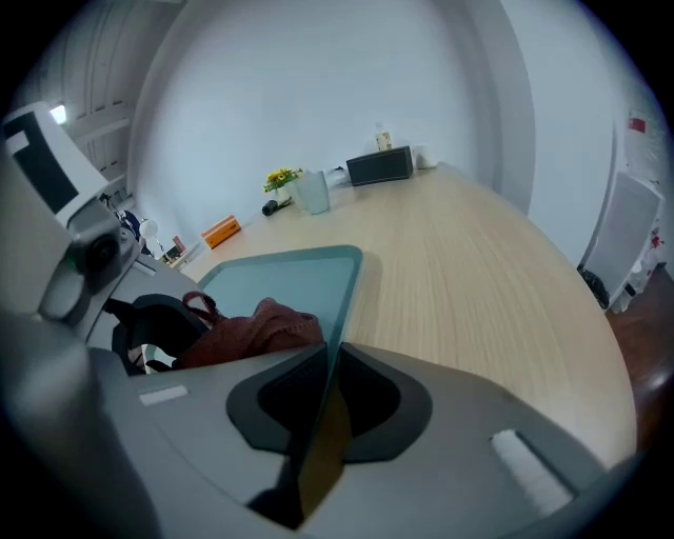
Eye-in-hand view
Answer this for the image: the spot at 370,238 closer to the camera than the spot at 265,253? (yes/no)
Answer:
Yes.
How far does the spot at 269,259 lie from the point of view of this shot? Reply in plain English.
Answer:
Maybe 257 mm.
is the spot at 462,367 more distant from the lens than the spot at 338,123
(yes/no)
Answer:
No.
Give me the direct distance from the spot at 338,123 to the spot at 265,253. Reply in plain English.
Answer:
They're about 773 mm apart.
